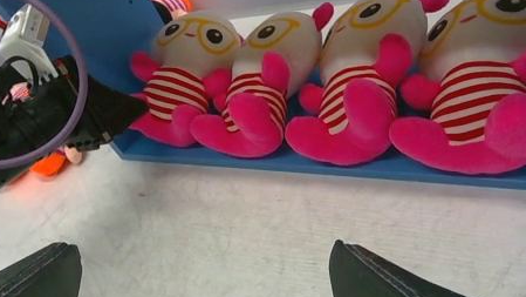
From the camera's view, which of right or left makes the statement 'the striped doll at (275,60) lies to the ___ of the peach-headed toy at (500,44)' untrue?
Right

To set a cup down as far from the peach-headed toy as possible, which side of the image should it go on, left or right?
Left

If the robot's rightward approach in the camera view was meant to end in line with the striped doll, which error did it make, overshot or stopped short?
Stopped short

